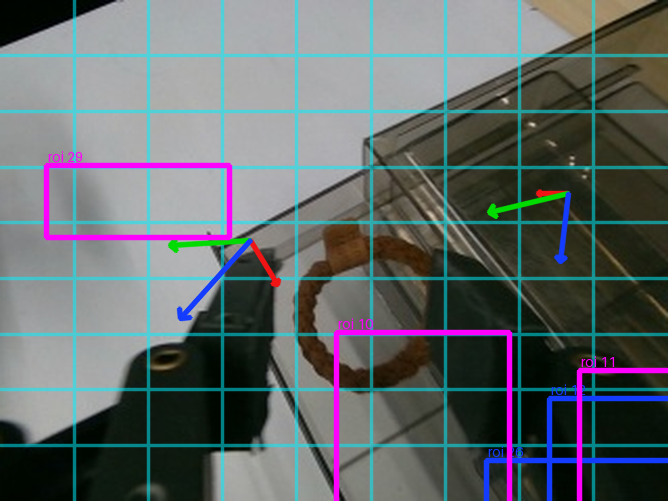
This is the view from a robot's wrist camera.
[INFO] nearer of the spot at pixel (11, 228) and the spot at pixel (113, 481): spot at pixel (113, 481)
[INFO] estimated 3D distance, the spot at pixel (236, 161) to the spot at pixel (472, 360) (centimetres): 23.6
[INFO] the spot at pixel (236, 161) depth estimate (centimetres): 28.3
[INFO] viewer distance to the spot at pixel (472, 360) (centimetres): 7.6
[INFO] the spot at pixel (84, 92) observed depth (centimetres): 32.3
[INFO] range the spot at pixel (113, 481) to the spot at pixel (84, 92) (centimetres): 35.2
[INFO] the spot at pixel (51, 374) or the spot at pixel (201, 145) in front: spot at pixel (51, 374)
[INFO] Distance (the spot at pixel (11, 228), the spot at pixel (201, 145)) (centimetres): 13.1
